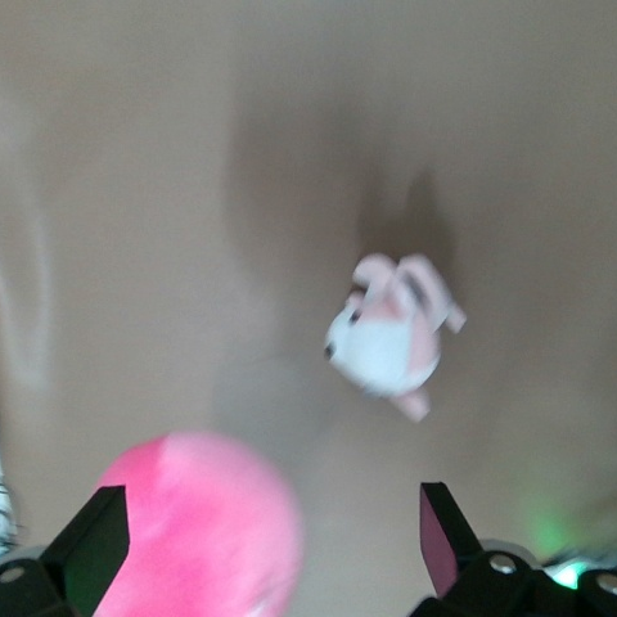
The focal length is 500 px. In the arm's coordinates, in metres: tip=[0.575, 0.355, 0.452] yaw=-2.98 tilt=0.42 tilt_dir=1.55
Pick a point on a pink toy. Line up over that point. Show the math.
Pink toy: at (384, 337)
Where the gripper would land: (324, 159)
Gap right in the image ≈ 0.067 m
Gap up in the image ≈ -0.135 m
Image right, in the arm's axes = (cos(yaw), sin(yaw)) = (cos(-2.98), sin(-2.98)) = (-0.987, -0.161)
Image up, in the arm's axes = (-sin(yaw), cos(yaw)) = (0.161, -0.987)
Move = gap right * image right + gap up * image up = 0.067 * (-0.987, -0.161) + (-0.135) * (0.161, -0.987) = (-0.088, 0.122) m
Target = tip + move = (0.575, 0.355) + (-0.088, 0.122) = (0.487, 0.477) m
Distance to move = sqrt((-0.088)^2 + 0.122^2) = 0.150 m
Lined up to begin with (within 0.02 m)? 0.150 >= 0.02, so no
